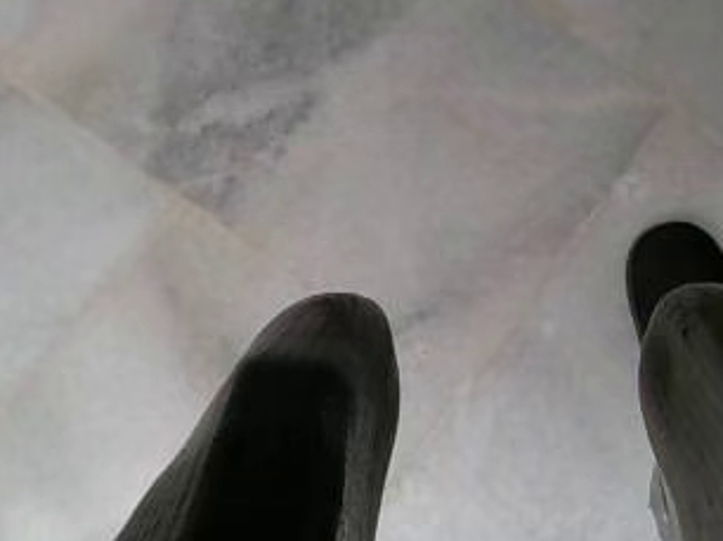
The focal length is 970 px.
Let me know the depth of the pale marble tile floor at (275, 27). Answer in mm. 696 millimetres
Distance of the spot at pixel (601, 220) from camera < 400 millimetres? nope
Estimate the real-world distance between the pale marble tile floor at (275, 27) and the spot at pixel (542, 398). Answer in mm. 325 millimetres
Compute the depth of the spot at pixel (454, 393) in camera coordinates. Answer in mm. 679 millimetres
